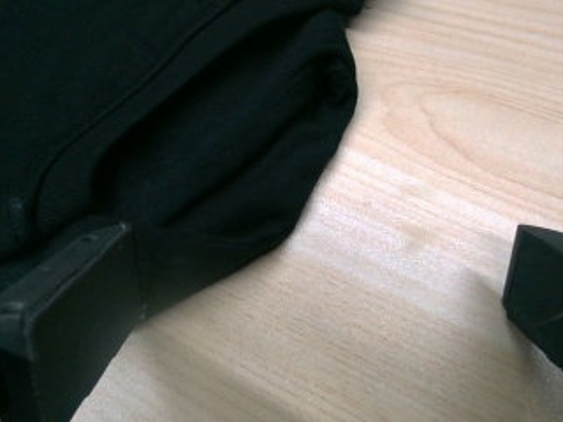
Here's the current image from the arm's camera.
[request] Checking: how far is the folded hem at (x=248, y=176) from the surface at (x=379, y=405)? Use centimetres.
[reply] About 6.5 centimeters apart.
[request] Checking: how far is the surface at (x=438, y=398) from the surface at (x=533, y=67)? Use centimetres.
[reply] About 11.7 centimeters apart.
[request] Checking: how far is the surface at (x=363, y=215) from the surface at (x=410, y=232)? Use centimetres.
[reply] About 1.4 centimeters apart.
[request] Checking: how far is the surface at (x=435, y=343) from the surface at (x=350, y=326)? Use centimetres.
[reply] About 2.1 centimeters apart.
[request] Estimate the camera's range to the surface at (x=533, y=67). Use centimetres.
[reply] Its depth is about 13.3 centimeters.
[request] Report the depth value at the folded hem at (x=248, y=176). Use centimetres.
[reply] The folded hem at (x=248, y=176) sits about 10.3 centimeters away.
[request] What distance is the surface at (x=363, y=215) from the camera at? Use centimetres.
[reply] About 11.2 centimeters.
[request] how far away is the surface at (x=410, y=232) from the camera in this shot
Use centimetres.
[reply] Around 10.8 centimeters.
